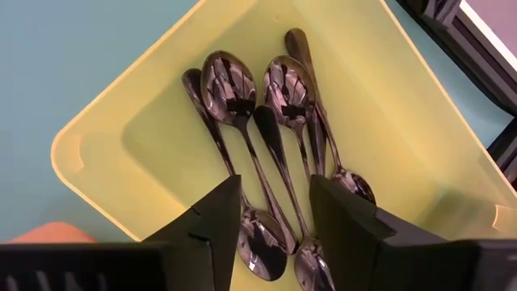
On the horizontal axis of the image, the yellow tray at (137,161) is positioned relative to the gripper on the left.
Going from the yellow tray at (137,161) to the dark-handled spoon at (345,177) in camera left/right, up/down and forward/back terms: 162mm to the right, 14mm down and 17mm forward.
